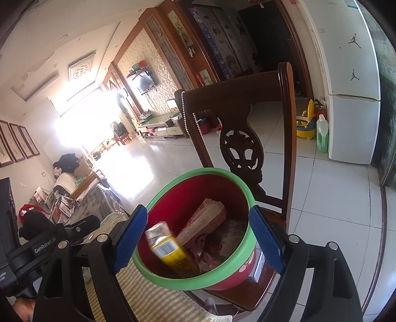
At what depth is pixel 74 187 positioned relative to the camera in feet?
6.543

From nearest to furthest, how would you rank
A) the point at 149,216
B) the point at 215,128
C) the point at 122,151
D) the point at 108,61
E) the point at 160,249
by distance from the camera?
the point at 160,249, the point at 149,216, the point at 215,128, the point at 108,61, the point at 122,151

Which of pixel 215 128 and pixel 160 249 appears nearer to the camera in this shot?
pixel 160 249

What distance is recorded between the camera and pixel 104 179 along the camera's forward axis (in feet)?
6.647

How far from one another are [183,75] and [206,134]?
1.038 meters

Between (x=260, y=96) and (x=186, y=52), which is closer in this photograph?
(x=260, y=96)

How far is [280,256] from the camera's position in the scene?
0.202 feet

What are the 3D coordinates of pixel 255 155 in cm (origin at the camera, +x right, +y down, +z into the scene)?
(19.4, -1.8, 49.1)

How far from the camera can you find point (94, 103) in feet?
13.595

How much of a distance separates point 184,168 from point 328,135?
1.694 m

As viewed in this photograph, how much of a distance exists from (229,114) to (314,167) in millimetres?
1116

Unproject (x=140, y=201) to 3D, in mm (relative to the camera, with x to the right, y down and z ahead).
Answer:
(-744, 515, 1820)

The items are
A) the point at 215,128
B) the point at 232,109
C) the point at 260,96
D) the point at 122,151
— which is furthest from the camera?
the point at 122,151

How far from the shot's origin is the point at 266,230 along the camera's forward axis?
0.273ft

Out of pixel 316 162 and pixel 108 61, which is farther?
pixel 108 61

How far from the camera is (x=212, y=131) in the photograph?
2.491 metres

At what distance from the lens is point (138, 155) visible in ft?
10.577

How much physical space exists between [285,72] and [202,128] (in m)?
2.215

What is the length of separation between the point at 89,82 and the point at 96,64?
49.30 inches

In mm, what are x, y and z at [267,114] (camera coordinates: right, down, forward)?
(1082, -730, 2155)

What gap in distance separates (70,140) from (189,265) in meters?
4.193

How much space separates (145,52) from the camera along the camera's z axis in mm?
2316

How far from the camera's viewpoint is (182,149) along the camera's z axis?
2.438m
